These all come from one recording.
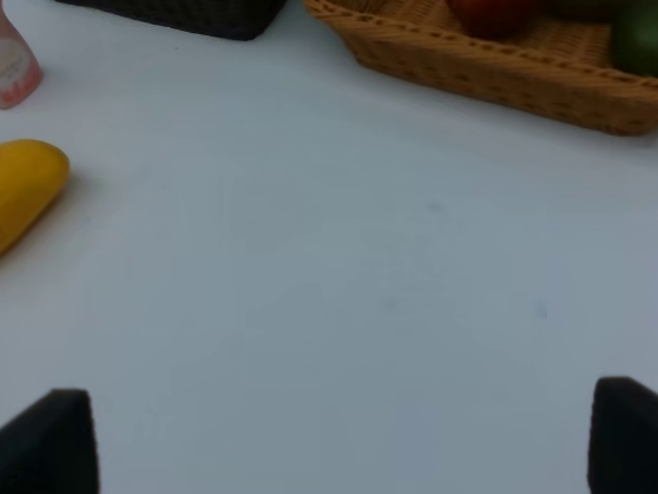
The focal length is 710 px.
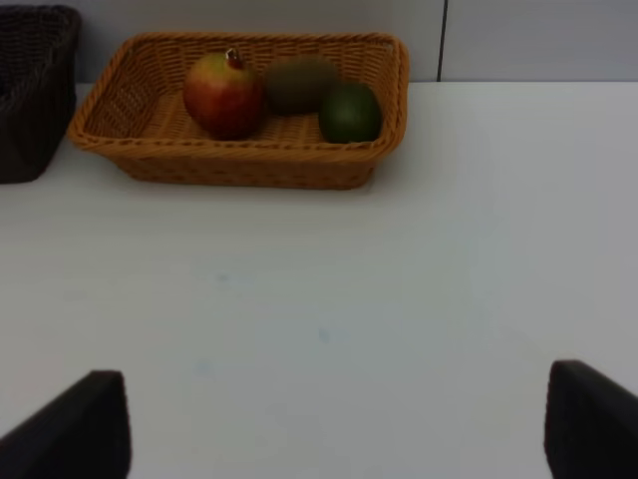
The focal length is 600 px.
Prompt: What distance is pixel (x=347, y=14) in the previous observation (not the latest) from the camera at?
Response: Approx. 20.0 in

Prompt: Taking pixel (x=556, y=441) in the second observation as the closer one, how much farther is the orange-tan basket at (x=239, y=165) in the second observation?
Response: Approx. 16.1 in

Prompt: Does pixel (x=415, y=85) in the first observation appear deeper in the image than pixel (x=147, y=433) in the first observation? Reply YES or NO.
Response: YES

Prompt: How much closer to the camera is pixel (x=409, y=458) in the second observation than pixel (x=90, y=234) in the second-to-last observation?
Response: 4.3 in

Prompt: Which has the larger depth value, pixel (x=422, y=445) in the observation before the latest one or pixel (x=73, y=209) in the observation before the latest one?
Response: Pixel (x=73, y=209) in the observation before the latest one

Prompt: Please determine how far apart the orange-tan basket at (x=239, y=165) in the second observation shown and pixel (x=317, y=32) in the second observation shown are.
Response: Approx. 8.2 in

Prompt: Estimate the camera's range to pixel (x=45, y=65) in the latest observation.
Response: Approx. 22.1 in

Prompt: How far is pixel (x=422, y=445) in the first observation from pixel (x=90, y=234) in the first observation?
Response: Approx. 10.5 in

